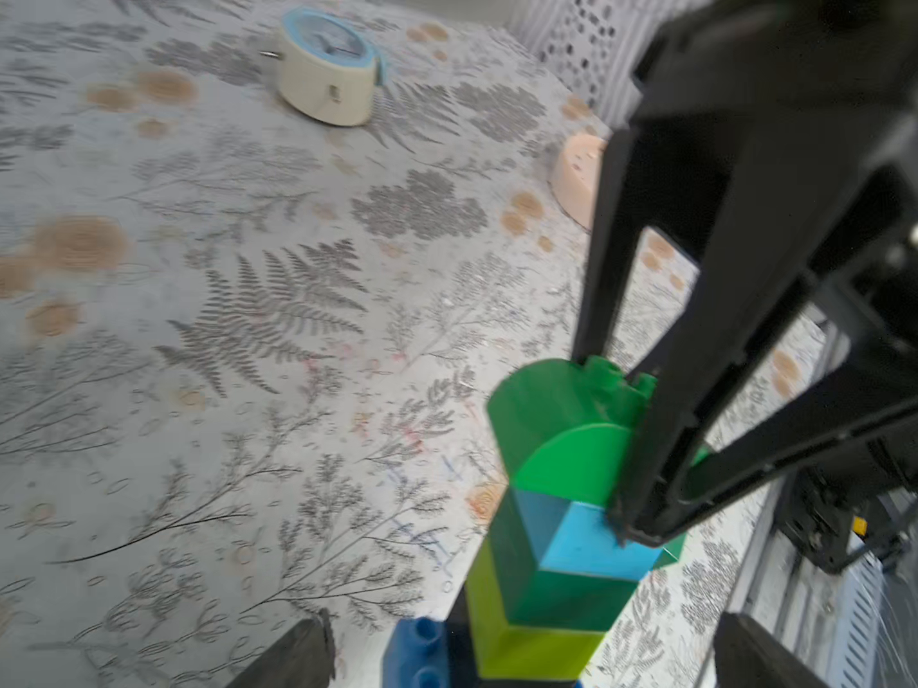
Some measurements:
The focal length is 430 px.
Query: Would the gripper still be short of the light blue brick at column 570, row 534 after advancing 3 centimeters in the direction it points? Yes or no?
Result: No
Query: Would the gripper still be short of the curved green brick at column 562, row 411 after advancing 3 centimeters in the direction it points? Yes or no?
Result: No
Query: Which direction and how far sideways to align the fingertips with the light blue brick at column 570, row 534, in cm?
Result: right: 1.2
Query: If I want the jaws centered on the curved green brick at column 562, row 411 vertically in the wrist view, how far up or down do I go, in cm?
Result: up: 4.3
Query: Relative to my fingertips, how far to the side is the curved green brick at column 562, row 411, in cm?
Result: right: 1.0
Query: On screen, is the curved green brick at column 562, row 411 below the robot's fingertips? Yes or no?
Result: No
